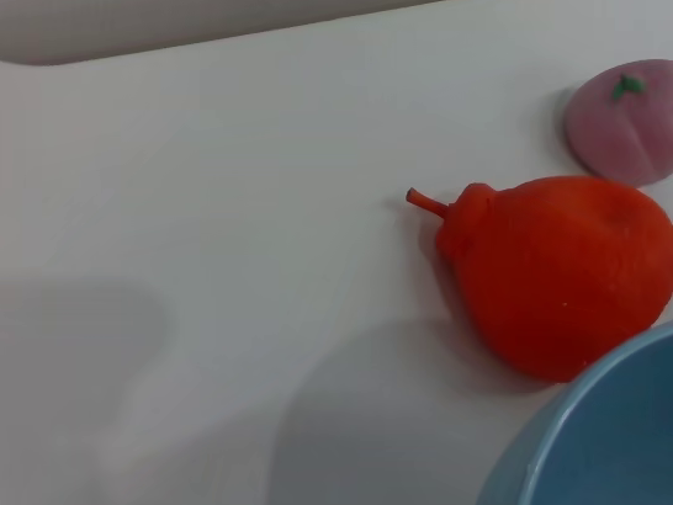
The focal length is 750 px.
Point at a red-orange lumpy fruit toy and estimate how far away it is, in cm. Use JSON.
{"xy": [562, 260], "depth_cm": 27.2}
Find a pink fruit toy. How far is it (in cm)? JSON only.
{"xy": [619, 115], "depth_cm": 36.1}
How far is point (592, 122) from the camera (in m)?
0.369
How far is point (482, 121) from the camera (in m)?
0.377
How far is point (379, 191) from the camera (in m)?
0.336
